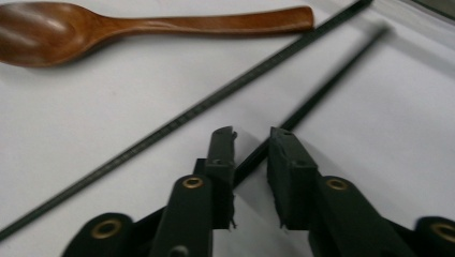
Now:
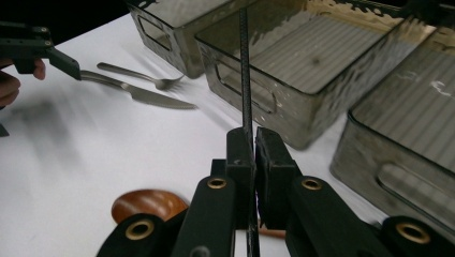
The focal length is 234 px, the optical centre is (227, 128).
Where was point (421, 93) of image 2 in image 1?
out of view
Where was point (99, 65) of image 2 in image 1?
out of view
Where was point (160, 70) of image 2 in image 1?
out of view
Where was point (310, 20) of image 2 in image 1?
out of view
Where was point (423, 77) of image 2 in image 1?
out of view
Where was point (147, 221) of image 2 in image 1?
on the gripper
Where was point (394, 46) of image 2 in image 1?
out of view
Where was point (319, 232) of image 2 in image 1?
on the gripper
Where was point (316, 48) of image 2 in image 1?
out of view
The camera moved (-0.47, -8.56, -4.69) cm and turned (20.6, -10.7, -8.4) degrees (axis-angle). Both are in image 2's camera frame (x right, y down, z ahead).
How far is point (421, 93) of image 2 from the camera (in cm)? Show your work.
Same point in image 1: out of view, so can't triangulate
Depth by eye: about 25.1 cm
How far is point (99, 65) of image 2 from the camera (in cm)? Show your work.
Same point in image 1: out of view, so can't triangulate
Depth by eye: about 38.1 cm
